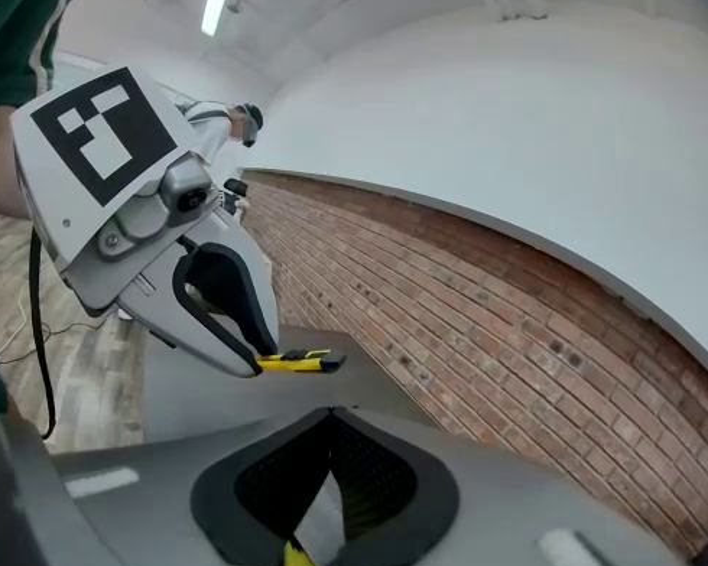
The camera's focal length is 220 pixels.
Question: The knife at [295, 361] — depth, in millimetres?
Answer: That's 121 millimetres.

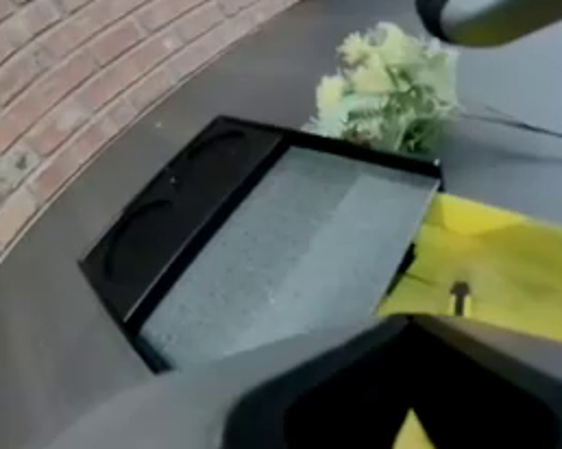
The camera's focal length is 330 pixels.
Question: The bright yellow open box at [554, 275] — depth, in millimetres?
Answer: That's 187 millimetres.

